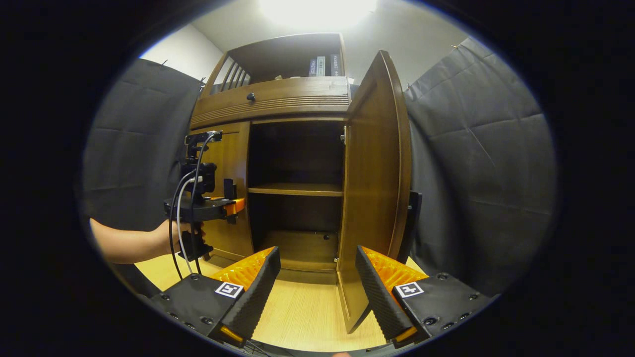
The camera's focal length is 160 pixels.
**Length of the straight line joining the round knob at 251,96 and the spot at 279,104 (centimeters)? Answer in JSON.**
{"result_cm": 9.6}

**camera to the round knob at 251,96 distance pls
Measure in centimeters. Answer in JSON.**
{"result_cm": 37.1}

**what's the real distance the spot at 290,295 to the spot at 249,174
Measure in centimeters. Answer in JSON.**
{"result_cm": 44.0}

**Where along the depth axis is the spot at 405,169, counting from the camera (centimeters)? Answer in JSON.**
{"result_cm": 11.3}

**I'm trying to tell which is farther from the camera, the spot at 249,174 or the spot at 331,131. Answer in JSON.**
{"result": "spot at 331,131"}

**Which one's further back, the spot at 363,133 or the spot at 290,295? Answer in JSON.**
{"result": "spot at 290,295"}

